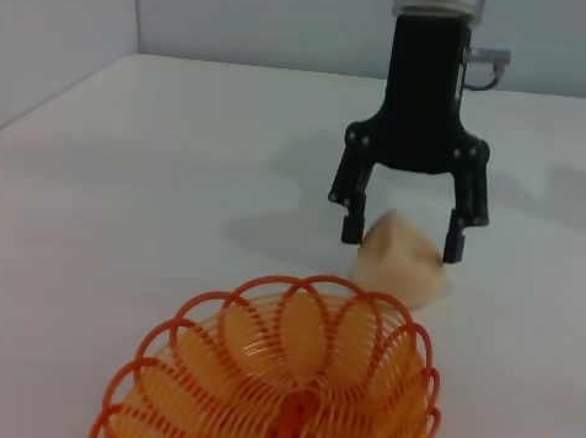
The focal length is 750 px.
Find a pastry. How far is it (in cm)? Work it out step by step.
Location: (402, 265)
Edges: (362, 241), (447, 282)
Apparent span = sqrt((447 - 362)**2 + (282 - 241)**2) = 94 px
True span ~ 5.8 cm
Depth = focal length * true span / apparent span = 750 * 5.8 / 94 = 46.3 cm
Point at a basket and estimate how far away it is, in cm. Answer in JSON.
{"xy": [301, 366], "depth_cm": 36.4}
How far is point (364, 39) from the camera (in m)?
0.86
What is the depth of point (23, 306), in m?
0.44
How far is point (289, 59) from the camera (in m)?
0.89
